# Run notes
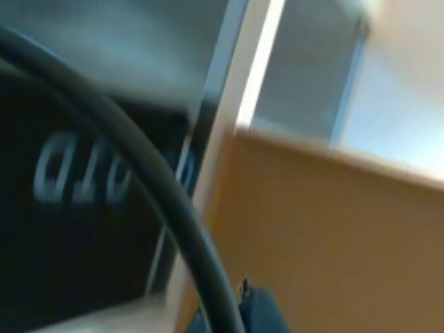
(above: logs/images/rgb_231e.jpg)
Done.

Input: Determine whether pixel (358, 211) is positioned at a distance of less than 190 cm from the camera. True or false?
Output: True.
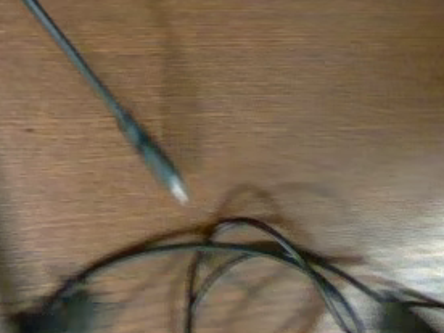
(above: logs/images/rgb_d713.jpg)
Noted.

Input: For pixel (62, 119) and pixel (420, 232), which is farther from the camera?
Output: Pixel (420, 232).
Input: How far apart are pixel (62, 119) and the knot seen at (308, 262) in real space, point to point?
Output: 13.8 cm.
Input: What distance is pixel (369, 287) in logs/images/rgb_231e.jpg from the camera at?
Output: 95.5 cm.
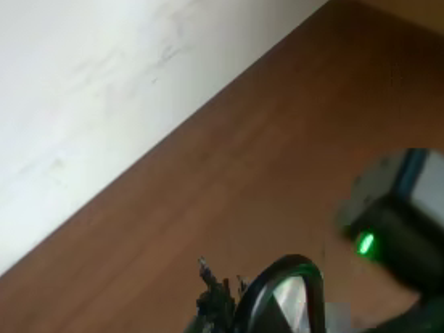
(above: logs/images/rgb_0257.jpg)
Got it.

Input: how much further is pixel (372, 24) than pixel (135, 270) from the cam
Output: 28.9 cm.
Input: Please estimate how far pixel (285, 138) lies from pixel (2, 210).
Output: 40.2 cm.
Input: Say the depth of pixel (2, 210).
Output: 63.1 cm.
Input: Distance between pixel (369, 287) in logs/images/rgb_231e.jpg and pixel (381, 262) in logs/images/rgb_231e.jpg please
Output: 5.2 cm.
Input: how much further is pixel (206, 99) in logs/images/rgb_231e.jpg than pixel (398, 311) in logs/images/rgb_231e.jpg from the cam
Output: 15.3 cm.
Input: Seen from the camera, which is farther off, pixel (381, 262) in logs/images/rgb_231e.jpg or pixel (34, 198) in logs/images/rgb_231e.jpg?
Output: Pixel (381, 262) in logs/images/rgb_231e.jpg.
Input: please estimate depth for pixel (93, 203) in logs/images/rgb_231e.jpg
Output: 91.7 cm.
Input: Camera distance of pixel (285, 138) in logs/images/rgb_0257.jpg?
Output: 79.5 cm.
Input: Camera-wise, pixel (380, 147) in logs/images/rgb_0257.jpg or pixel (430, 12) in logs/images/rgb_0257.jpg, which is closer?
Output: Pixel (380, 147) in logs/images/rgb_0257.jpg.
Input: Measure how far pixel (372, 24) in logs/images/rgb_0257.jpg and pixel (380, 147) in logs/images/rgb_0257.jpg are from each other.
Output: 30.9 cm.
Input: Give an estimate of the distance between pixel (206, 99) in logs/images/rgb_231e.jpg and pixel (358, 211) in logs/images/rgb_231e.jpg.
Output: 38.0 cm.
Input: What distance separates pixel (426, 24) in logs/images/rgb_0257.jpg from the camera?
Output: 95.4 cm.
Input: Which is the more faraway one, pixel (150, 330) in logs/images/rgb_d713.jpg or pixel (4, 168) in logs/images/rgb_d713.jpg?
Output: Pixel (150, 330) in logs/images/rgb_d713.jpg.
